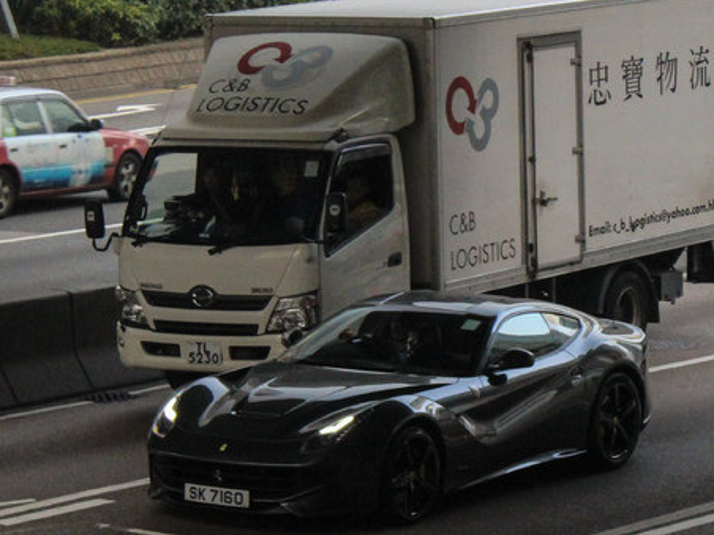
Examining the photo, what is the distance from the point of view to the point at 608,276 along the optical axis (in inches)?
718

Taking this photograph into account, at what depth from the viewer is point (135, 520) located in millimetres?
12068

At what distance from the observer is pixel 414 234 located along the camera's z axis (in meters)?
15.8

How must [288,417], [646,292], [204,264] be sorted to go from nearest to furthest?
[288,417] < [204,264] < [646,292]

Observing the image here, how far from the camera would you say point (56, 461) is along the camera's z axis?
1402 centimetres

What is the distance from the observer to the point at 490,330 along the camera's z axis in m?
12.9

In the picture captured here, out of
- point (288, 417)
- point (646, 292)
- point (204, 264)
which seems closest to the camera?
point (288, 417)

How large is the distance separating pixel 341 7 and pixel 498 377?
5098mm

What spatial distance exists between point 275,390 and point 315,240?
8.74 feet

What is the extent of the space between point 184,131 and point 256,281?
1535 millimetres

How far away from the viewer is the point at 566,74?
17236 mm

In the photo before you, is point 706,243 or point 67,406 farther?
point 706,243

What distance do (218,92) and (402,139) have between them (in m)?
1.52

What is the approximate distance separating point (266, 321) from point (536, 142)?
11.5ft

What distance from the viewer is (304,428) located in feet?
38.2

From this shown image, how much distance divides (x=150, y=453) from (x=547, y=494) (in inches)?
106

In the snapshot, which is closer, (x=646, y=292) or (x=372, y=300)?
(x=372, y=300)

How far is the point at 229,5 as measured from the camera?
44.3 metres

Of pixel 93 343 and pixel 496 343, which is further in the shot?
pixel 93 343

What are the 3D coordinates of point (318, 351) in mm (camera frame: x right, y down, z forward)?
(-260, 561, 13038)

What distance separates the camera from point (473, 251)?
53.0ft

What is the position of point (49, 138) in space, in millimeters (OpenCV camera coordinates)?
(-4283, -1806, 27117)

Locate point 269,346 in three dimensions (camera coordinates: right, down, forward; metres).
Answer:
(-0.66, 0.59, 14.59)
